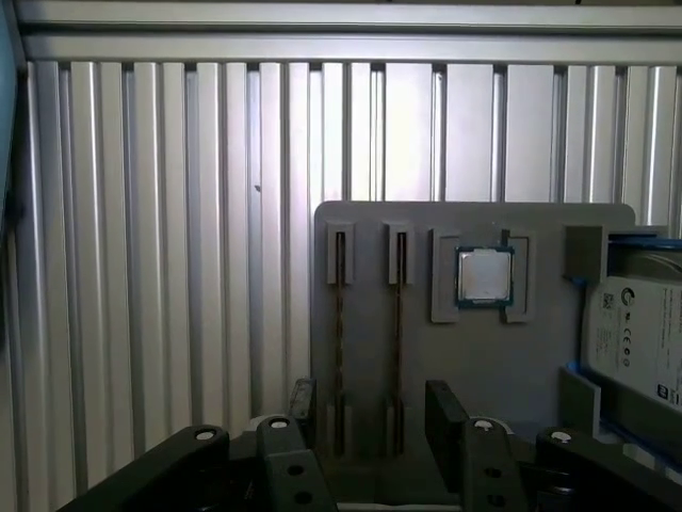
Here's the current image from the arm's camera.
Tell me if the hard drive at x=639, y=335 is farther away than the spot at pixel x=428, y=278. Write 1 for yes and 0 for no. 0
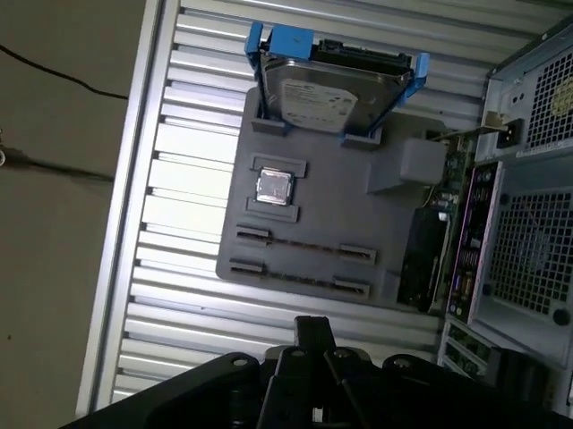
Tell me if the computer case at x=537, y=242 is farther away than the spot at pixel x=520, y=87. Write 1 for yes and 0 for no. 0
